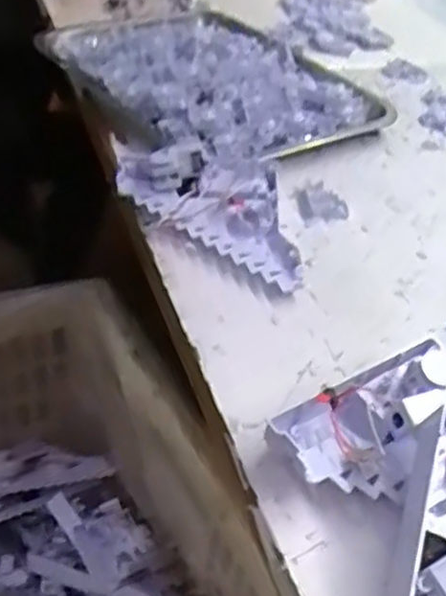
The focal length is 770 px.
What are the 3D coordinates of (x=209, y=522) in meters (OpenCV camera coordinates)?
(-0.015, 0.248, 0.841)

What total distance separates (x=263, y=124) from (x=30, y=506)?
666 mm

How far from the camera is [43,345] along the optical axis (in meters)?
1.09

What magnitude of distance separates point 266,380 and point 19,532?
746 mm

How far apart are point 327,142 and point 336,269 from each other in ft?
0.67

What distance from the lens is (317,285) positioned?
22.80 inches

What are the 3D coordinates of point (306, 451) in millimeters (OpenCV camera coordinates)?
(46, 85, 422)

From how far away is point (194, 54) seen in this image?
0.83 metres

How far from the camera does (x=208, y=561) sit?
86.8 centimetres

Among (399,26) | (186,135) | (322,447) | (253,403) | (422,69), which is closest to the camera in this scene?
(322,447)

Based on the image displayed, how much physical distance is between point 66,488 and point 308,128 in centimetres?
64.1

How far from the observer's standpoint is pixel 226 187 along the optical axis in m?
0.65

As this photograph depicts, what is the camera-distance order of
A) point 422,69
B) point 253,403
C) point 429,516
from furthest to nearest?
point 422,69, point 253,403, point 429,516

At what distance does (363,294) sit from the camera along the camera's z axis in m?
0.57

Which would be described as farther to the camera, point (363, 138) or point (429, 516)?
point (363, 138)

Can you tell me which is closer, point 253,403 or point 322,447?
point 322,447

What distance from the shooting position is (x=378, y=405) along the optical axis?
0.45 m

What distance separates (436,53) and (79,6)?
1.534 feet

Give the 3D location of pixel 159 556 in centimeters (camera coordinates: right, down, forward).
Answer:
(-7.9, 32.1, 94.8)

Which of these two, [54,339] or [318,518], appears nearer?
[318,518]

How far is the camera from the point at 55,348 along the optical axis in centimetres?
109.9

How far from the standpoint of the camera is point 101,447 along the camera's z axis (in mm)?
1146

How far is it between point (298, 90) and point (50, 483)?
0.66 m
